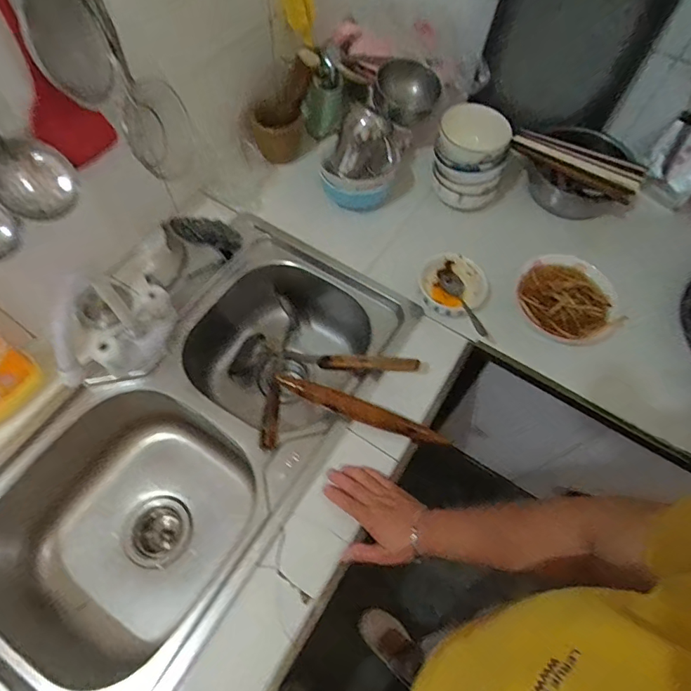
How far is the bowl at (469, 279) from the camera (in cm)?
77.4
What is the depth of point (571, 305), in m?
0.738
